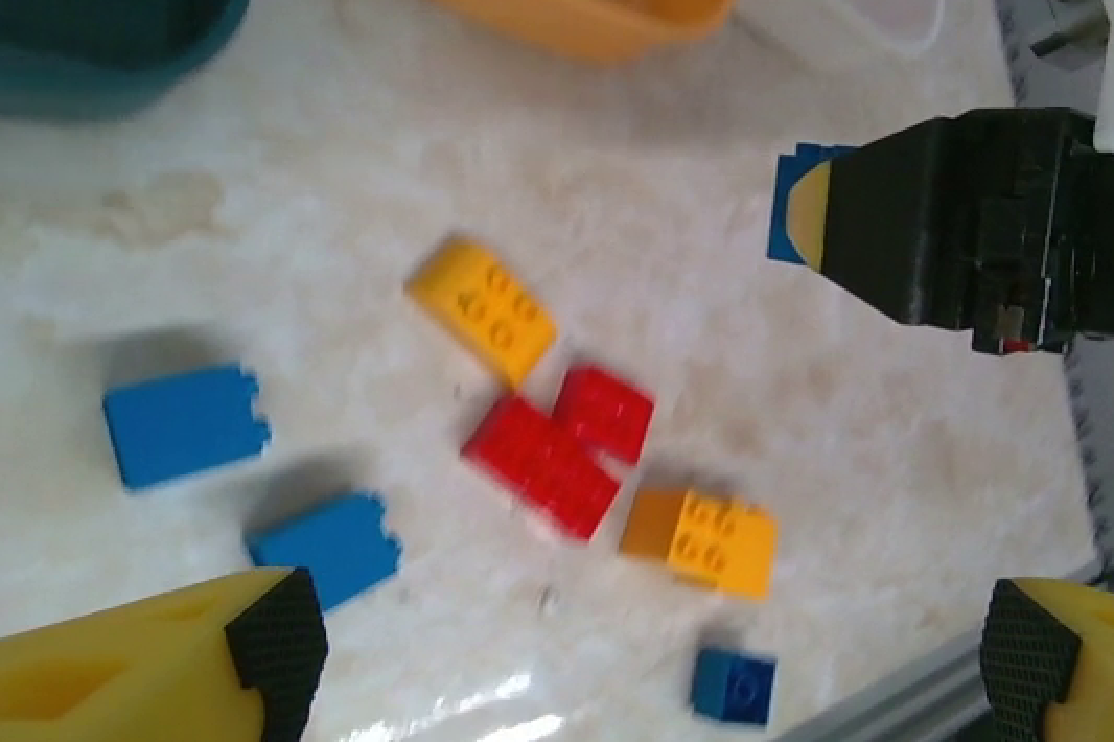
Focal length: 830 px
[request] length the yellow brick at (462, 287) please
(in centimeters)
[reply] Approx. 6 centimeters.
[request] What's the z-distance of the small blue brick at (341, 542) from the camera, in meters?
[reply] Approx. 0.28 meters.
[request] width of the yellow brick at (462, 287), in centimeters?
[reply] Approx. 3 centimeters.
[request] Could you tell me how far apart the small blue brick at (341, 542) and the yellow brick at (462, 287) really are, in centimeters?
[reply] Approx. 11 centimeters.
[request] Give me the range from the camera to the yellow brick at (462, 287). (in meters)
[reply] Approx. 0.33 meters.
